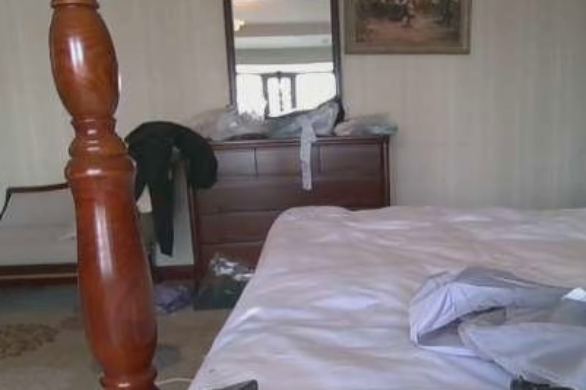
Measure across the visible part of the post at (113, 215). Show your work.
True span ≈ 7.5 cm
Edges: (76, 220), (135, 213)
Apparent span = √((135 - 76)² + (220 - 213)²) = 59 px
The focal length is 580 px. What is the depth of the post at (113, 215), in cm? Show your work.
Distance = focal length · true span / apparent span = 580 · 7.5 / 59 = 73.7 cm
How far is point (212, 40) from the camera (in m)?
3.602
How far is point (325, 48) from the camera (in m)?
3.630
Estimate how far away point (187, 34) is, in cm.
358.5
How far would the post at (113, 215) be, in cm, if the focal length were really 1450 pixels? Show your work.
Distance = focal length · true span / apparent span = 1450 · 7.5 / 59 = 184.3 cm
